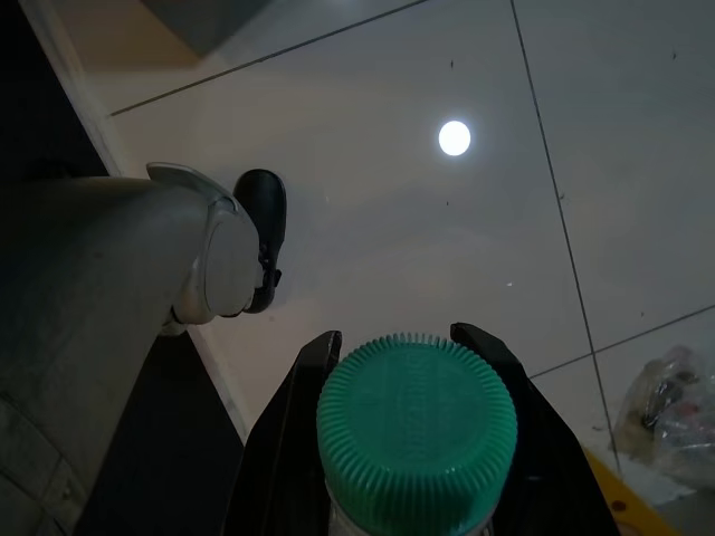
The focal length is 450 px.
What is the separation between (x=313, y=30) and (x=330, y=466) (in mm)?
604

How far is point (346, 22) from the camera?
0.572 meters

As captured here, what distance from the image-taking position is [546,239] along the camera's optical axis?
0.646 metres

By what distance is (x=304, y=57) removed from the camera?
1.879 feet

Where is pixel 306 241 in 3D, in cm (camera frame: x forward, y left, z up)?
(62.4, 7.0, 2.7)

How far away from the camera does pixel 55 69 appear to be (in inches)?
21.25

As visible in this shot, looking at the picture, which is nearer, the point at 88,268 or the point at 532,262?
the point at 88,268

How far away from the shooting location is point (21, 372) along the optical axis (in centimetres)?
10.5

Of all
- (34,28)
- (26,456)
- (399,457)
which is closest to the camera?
(399,457)

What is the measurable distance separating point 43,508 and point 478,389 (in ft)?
0.343

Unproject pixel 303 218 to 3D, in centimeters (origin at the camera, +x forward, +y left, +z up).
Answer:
(61.9, 7.5, 5.9)

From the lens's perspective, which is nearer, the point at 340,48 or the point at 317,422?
the point at 317,422

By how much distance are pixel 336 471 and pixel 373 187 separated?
0.561 metres

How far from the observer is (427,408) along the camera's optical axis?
0.216ft

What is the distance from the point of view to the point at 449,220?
24.79 inches

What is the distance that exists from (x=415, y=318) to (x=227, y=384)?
0.924 feet

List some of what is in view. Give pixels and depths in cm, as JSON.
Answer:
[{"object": "green ribbed cap", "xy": [418, 420], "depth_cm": 6.5}]

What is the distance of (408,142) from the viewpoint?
60.1 cm
